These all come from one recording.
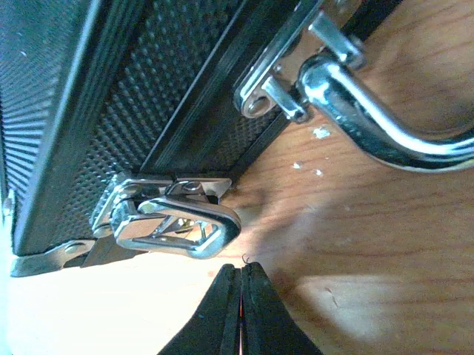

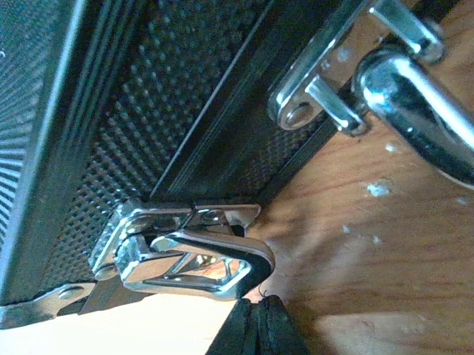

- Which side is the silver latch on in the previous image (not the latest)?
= left
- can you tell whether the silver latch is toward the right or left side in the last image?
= left
